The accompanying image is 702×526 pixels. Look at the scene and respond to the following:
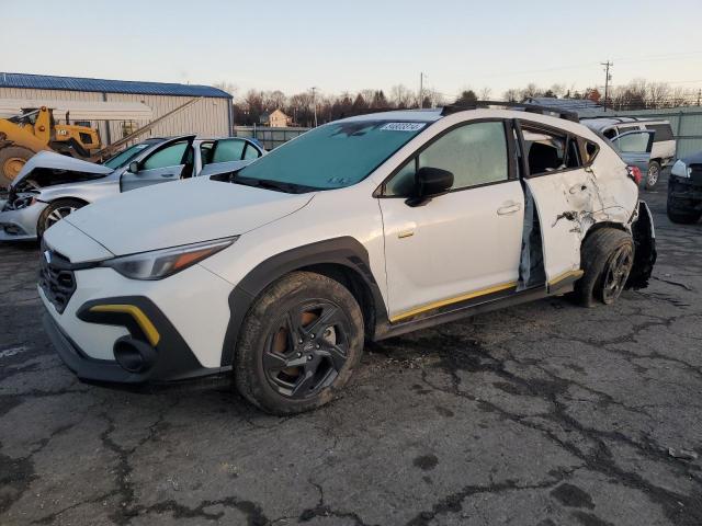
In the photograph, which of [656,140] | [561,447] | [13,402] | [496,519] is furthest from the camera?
[656,140]

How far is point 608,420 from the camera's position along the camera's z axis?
301 cm

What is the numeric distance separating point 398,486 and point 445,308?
135 centimetres

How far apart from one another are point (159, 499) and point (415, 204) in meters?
2.01

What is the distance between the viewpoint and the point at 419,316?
341 centimetres

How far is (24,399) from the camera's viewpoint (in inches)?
129

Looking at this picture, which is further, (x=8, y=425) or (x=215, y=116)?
(x=215, y=116)

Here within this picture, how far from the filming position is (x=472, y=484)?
2.44 m

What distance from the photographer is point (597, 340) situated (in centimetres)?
419

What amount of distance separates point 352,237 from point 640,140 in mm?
15135

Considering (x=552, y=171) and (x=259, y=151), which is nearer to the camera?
(x=552, y=171)

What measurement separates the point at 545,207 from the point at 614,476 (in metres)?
1.99

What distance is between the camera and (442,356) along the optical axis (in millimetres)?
3857

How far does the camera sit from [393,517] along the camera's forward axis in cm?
223

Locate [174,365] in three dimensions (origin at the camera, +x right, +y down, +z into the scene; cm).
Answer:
(-81, 47, 257)

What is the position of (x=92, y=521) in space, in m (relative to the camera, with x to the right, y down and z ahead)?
(-1.02, 1.02, 2.21)

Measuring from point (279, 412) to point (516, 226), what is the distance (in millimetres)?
2015

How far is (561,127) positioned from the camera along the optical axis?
171 inches

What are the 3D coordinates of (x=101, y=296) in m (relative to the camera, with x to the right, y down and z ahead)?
(-1.14, 0.15, 2.55)

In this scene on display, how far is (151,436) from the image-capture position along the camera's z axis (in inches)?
112

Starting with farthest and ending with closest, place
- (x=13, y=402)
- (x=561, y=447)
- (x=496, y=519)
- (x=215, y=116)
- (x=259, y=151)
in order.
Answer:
1. (x=215, y=116)
2. (x=259, y=151)
3. (x=13, y=402)
4. (x=561, y=447)
5. (x=496, y=519)

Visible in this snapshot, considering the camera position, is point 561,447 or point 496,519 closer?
point 496,519

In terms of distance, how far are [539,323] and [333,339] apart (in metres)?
2.17
